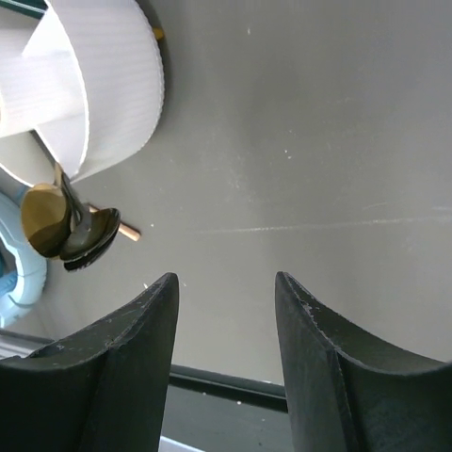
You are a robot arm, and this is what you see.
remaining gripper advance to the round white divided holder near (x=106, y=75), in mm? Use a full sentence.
Along the gripper's pointing direction, the round white divided holder near (x=106, y=75) lies ahead of the fingertips by 132 mm.
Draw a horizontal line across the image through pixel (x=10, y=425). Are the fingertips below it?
No.
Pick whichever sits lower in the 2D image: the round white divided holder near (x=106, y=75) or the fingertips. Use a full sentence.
In the 2D image, the fingertips appear lower than the round white divided holder near (x=106, y=75).
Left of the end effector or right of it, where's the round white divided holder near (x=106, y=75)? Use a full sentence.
Relative to my fingers, the round white divided holder near (x=106, y=75) is on my left.
